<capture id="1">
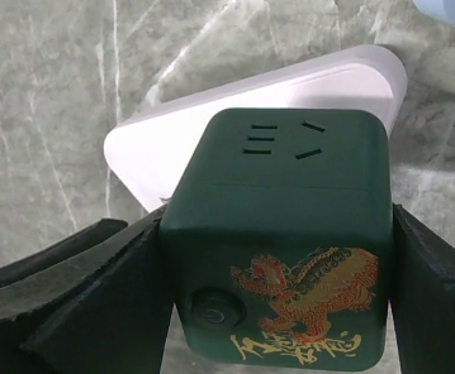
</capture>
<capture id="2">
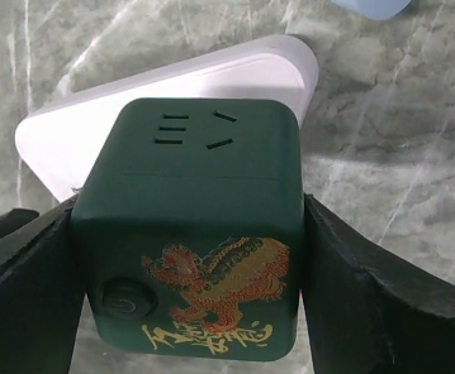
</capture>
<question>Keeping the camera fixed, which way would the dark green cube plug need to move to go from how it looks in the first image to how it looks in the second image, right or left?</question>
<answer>left</answer>
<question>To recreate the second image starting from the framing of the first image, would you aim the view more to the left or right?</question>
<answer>right</answer>
